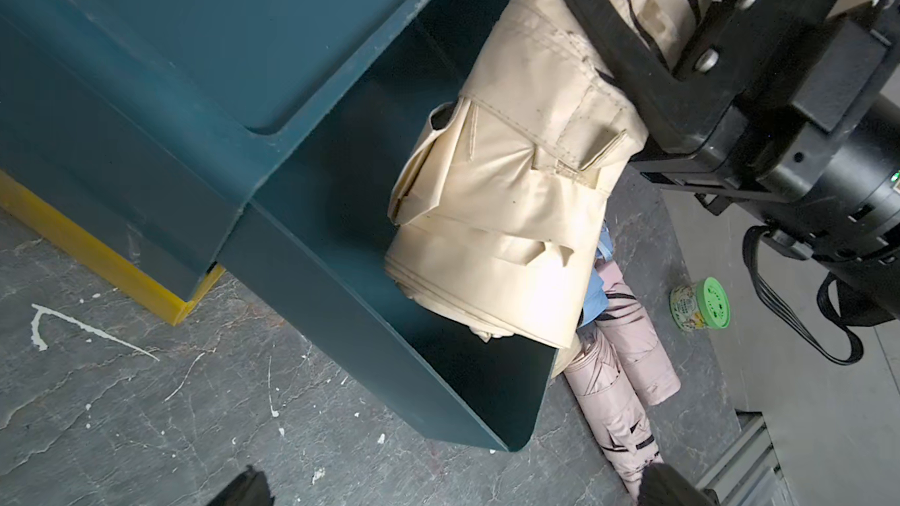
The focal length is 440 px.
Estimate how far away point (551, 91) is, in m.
0.144
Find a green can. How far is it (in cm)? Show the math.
Location: (701, 303)
Endpoints: (672, 313), (728, 299)
Apparent size = sqrt((728 - 672)^2 + (313 - 299)^2) = 58 px
Physical size ≈ 7.9 cm
Distance from the camera = focal length * physical size / apparent size = 440 * 7.9 / 58 = 59.9 cm
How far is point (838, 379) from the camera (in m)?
0.645
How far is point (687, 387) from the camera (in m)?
0.618
